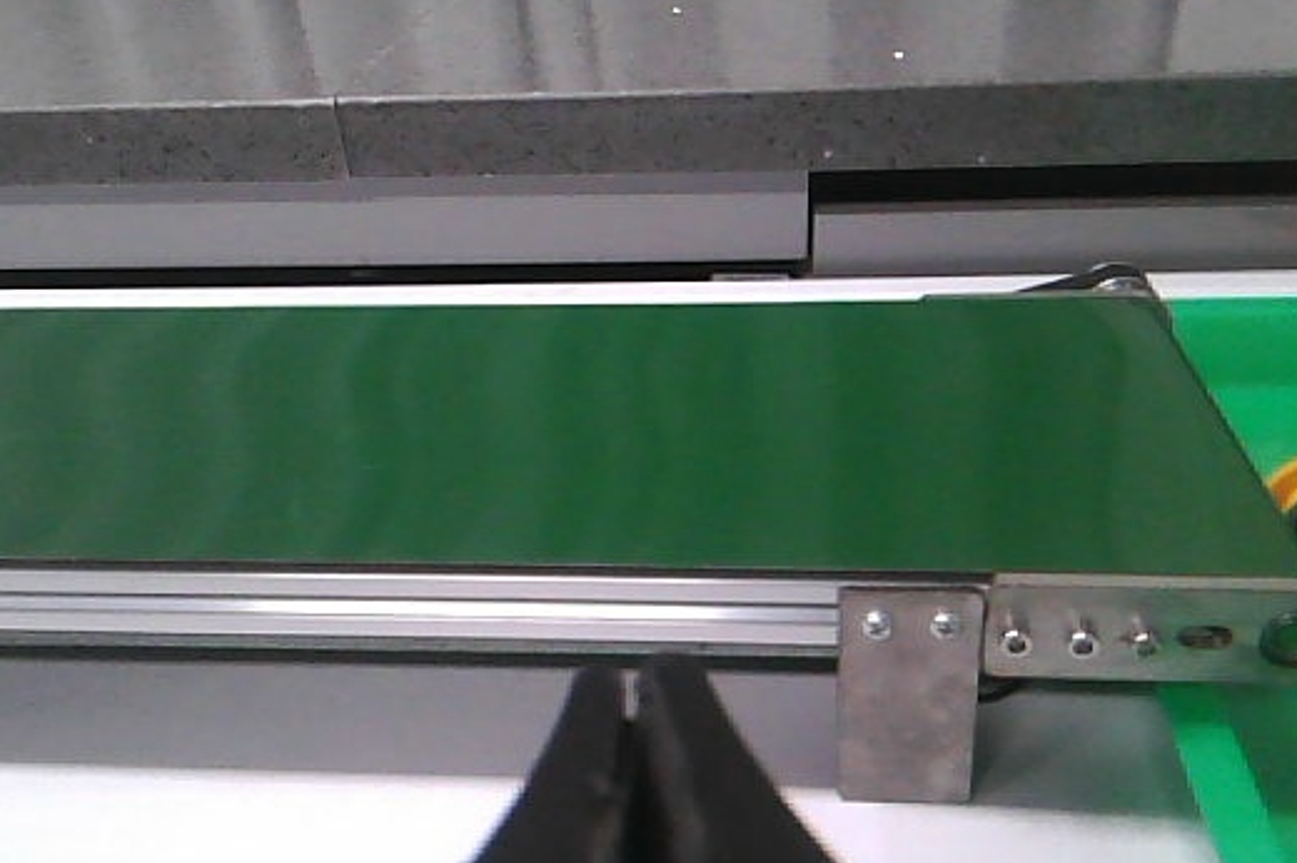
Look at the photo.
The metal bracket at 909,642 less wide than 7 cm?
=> Yes.
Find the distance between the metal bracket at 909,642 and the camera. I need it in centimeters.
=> Depth: 29.3 cm.
